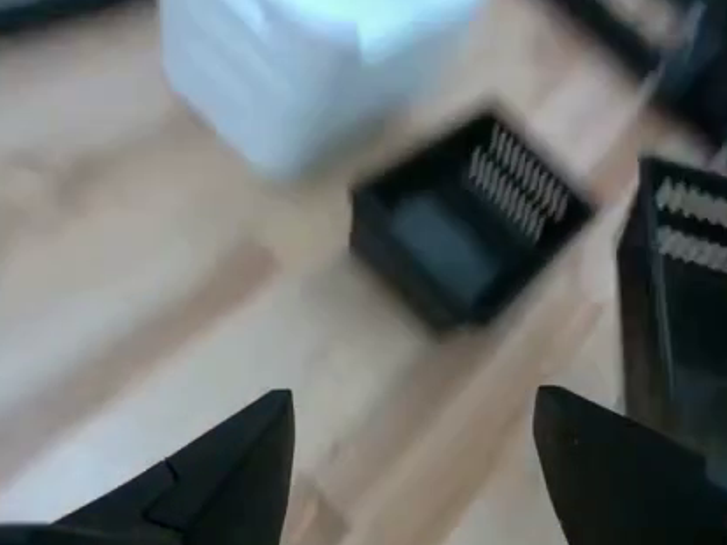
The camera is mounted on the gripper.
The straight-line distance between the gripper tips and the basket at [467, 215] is 33.5 centimetres.
